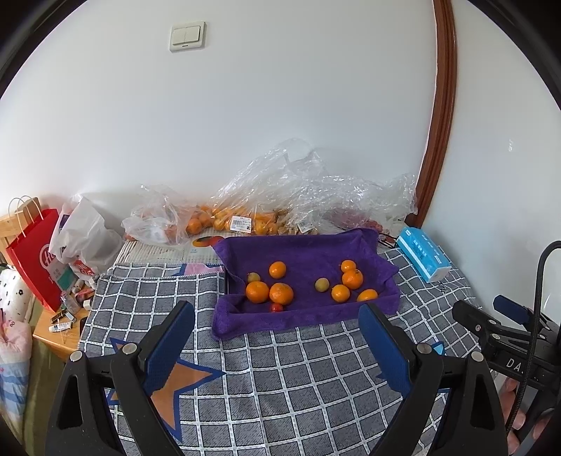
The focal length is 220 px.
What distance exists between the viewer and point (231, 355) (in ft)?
0.95

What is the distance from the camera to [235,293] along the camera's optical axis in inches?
13.80

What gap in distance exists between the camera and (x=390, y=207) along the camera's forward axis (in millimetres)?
590

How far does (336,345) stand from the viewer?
0.31 meters

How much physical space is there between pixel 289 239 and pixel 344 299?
18.7 centimetres

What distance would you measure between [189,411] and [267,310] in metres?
0.21

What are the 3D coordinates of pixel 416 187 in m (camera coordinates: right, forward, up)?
(0.526, 0.668, 0.212)

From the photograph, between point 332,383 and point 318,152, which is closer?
point 332,383

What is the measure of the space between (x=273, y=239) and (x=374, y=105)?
0.49 metres

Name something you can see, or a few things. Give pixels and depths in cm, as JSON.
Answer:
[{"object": "purple-towel-lined tray", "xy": [308, 323], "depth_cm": 33.6}]

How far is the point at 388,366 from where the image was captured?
72mm

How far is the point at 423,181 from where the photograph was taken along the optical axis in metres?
0.63

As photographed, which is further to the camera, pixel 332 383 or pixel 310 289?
pixel 310 289

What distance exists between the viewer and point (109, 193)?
0.51 metres

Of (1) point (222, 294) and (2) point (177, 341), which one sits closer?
(2) point (177, 341)

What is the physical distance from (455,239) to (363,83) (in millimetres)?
573

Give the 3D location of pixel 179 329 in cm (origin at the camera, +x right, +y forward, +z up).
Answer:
(-4.6, 8.9, -4.1)

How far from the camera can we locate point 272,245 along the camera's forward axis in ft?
1.57
